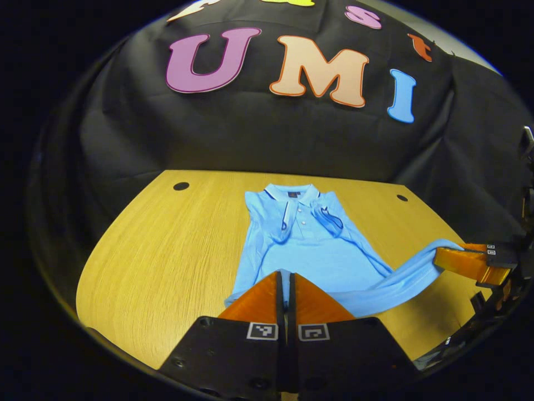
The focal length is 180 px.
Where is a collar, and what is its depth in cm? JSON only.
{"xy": [278, 191], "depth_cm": 51.0}
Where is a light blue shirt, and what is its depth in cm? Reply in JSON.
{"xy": [305, 240], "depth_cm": 35.3}
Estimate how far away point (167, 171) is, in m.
0.555
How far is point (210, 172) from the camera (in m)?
0.589
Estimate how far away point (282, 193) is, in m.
0.519
